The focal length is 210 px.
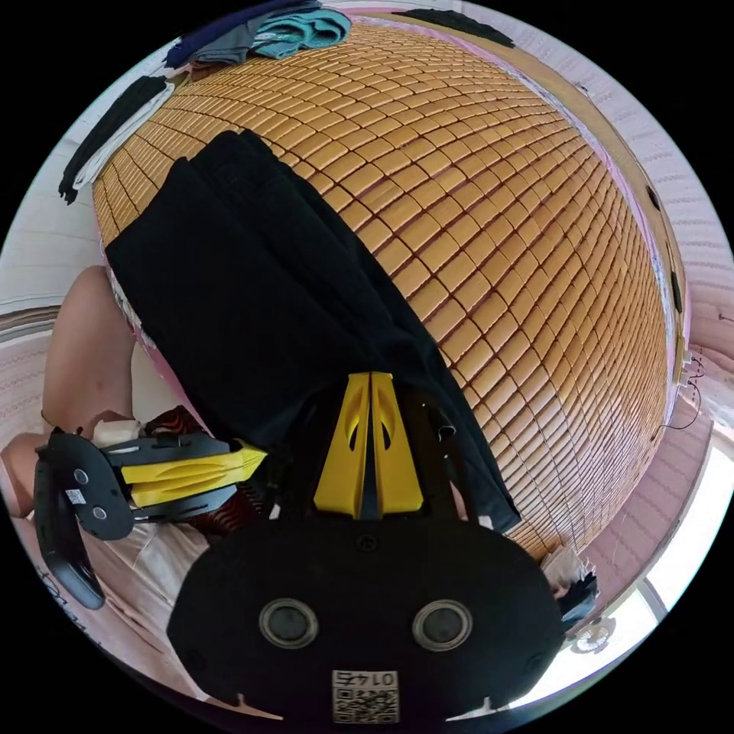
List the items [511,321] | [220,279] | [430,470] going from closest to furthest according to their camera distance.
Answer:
[430,470]
[220,279]
[511,321]

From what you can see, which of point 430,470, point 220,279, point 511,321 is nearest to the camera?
point 430,470

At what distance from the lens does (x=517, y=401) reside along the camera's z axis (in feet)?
0.72

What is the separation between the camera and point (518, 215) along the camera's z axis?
0.570ft

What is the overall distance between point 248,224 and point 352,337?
5.51 inches

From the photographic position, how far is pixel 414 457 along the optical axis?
0.07 meters

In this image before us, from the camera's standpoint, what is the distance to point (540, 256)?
185mm

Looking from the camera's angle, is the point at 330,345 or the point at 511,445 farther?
the point at 511,445

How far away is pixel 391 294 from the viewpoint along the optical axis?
0.584 ft

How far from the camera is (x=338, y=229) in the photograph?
16.1cm

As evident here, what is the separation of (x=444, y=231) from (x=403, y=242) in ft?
0.15

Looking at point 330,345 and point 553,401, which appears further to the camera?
point 553,401

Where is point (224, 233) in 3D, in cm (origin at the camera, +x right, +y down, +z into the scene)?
(-13.0, -12.8, 14.2)

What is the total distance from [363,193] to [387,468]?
0.726 ft

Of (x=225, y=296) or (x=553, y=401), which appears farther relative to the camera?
(x=553, y=401)

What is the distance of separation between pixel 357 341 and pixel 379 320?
1.00 inches

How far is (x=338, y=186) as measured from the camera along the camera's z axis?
6.12 inches

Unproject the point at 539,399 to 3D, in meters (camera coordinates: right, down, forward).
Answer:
(0.214, 0.030, 0.218)

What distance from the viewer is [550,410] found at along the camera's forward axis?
0.734 ft

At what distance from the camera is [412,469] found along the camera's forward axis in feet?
0.23

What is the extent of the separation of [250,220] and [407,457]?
0.21 m

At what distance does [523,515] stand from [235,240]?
0.54 meters

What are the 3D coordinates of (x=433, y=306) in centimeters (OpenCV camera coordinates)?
(6.0, -6.4, 18.8)
